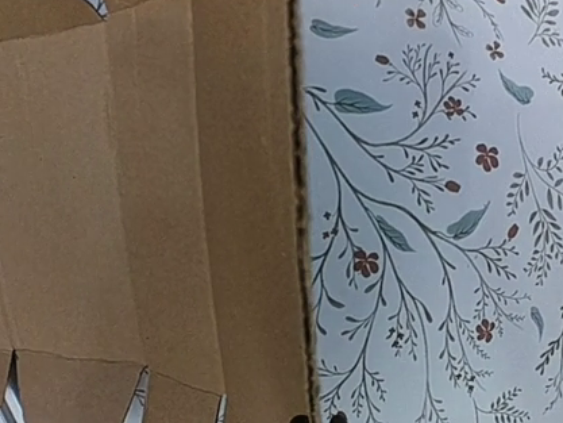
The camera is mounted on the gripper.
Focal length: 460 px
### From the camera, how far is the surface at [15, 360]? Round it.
The surface at [15, 360] sits about 9 inches away.

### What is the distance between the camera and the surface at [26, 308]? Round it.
The depth is 9 inches.

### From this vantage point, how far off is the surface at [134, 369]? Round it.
Roughly 9 inches.

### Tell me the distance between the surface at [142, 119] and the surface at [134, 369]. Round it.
Best guess: 5 inches.

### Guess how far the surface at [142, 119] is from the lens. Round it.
Maybe 8 inches.

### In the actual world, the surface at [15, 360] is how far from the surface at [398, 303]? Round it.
Roughly 9 inches.

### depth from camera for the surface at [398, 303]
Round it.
I'd estimate 10 inches.

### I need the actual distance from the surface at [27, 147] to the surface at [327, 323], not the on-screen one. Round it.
About 7 inches apart.

